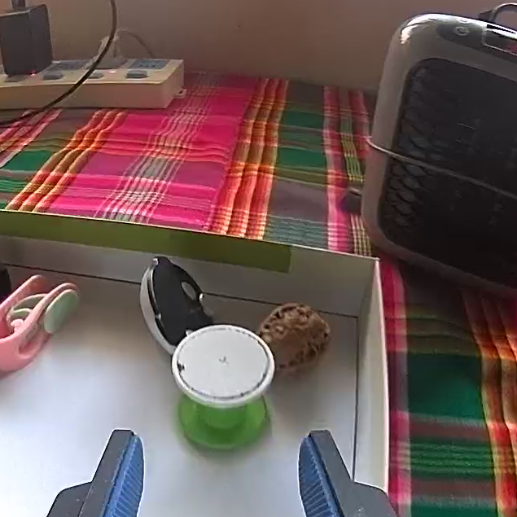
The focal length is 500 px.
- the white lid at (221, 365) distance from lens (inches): 6.6
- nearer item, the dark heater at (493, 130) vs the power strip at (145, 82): dark heater
